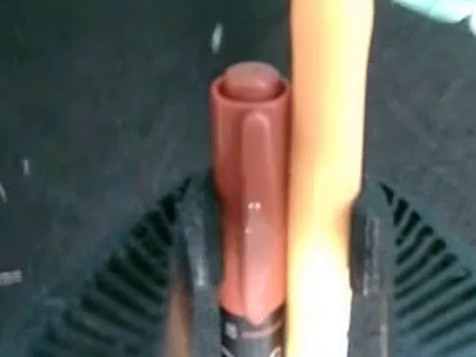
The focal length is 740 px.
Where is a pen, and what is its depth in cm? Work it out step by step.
Position in the image: (331, 20)
Endpoints: (290, 185), (359, 186)
Size in pixels = sqrt((359 - 290)^2 + (186 - 185)^2) = 69 px
Actual size ≈ 1.2 cm
Depth = focal length * actual size / size in pixels = 740 * 1.2 / 69 = 12.9 cm
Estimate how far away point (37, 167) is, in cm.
24.1
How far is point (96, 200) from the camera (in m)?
0.24
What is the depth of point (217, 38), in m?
0.25
